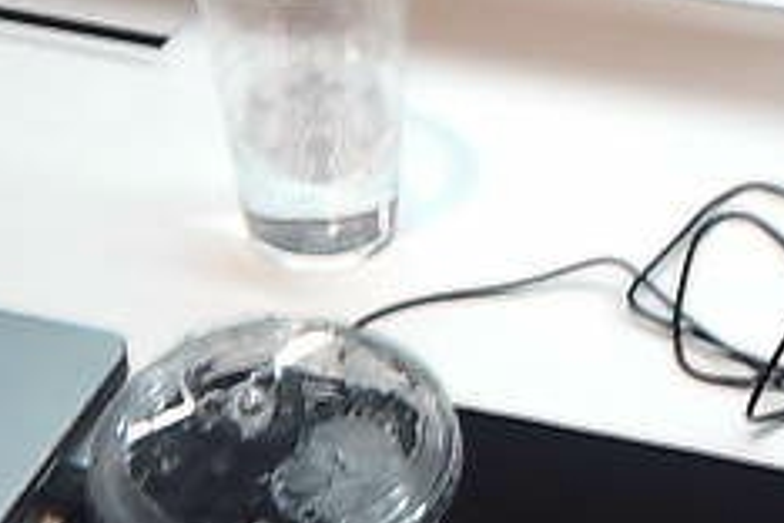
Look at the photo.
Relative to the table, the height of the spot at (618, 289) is 0.0 cm.
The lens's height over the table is 39.7 cm.
